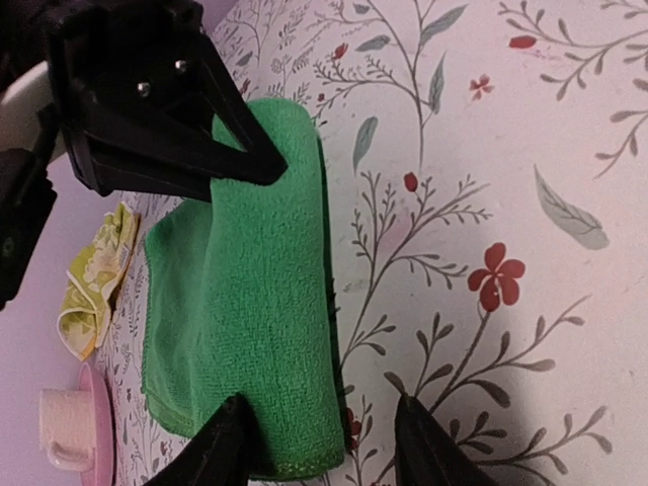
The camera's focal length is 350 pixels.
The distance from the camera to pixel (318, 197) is 0.138 m.
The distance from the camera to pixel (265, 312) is 0.109 m.
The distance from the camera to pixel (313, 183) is 0.137 m.
